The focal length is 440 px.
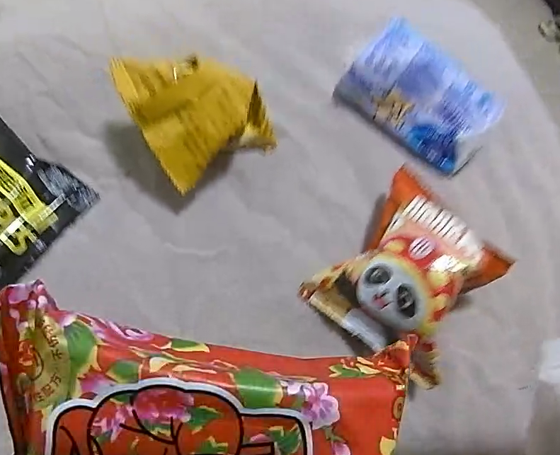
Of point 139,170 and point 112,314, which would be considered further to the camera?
point 139,170

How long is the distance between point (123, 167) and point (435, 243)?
0.17 meters

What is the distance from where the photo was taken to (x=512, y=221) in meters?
0.26

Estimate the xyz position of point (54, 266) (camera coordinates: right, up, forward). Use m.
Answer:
(-0.112, -0.016, 0.196)

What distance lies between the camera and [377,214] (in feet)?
0.78

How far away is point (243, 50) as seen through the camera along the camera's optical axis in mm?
265

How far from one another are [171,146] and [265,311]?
9.4cm

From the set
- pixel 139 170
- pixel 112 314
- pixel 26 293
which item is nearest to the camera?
pixel 26 293

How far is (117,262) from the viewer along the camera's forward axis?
0.667 feet

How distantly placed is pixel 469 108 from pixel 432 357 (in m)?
0.15

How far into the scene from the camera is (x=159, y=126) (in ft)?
0.69

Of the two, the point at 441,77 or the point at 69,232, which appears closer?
the point at 69,232

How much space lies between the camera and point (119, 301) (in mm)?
196

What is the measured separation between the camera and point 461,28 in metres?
0.33

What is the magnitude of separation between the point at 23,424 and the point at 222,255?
0.475 ft

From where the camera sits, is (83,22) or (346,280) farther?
(83,22)

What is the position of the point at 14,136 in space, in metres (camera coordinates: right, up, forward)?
(-0.146, 0.060, 0.213)

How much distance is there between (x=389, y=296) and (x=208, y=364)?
131 mm

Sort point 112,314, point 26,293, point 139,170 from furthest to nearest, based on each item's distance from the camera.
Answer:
1. point 139,170
2. point 112,314
3. point 26,293

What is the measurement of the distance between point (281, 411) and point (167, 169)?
0.15 metres

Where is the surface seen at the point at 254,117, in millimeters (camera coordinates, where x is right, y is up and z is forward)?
(-12, 62, 238)

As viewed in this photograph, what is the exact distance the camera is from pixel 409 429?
0.641 ft

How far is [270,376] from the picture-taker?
0.09 m
